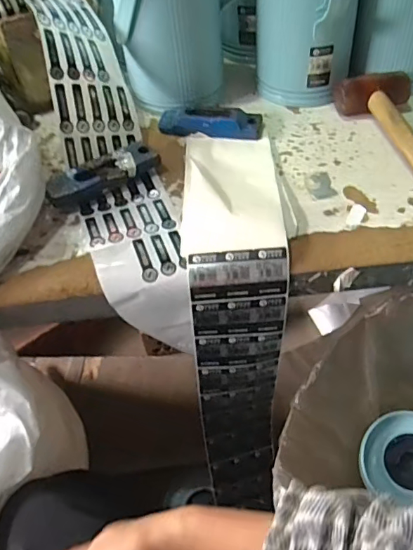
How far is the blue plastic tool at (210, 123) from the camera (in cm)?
62.5
